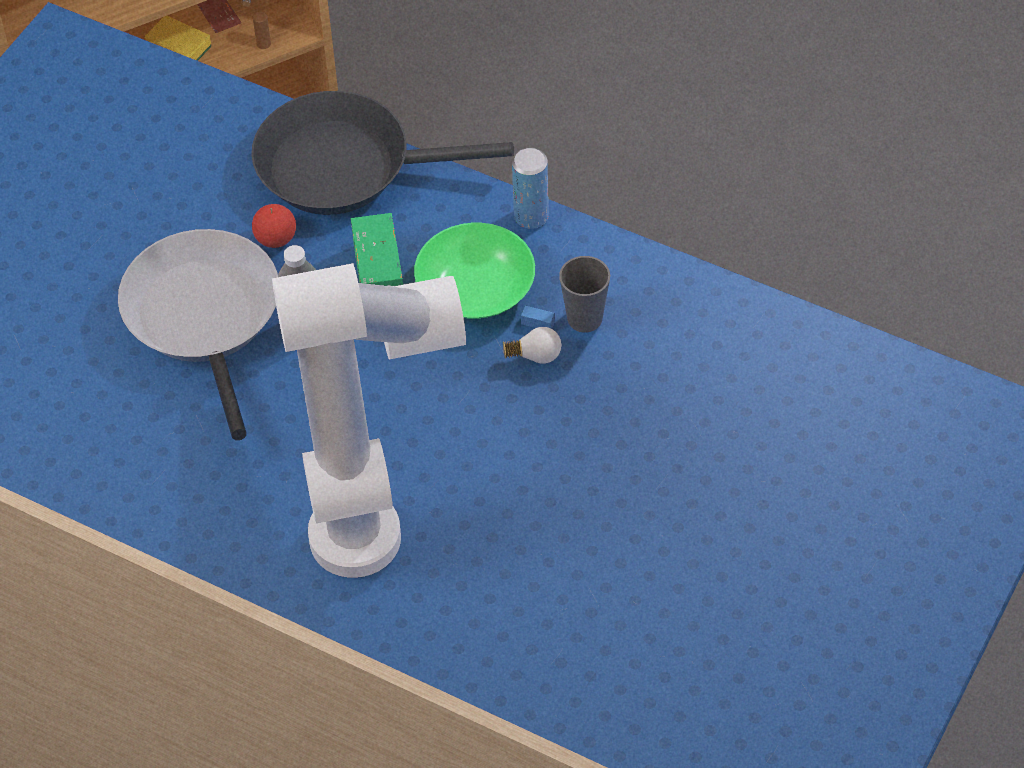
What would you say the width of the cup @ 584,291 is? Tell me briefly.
I'd put it at 0.2 feet.
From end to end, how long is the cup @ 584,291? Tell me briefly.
around 0.4 feet
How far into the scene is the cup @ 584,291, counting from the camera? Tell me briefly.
Depth: 12.7 feet.
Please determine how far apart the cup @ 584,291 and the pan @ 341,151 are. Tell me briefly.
It comes to 1.6 feet.
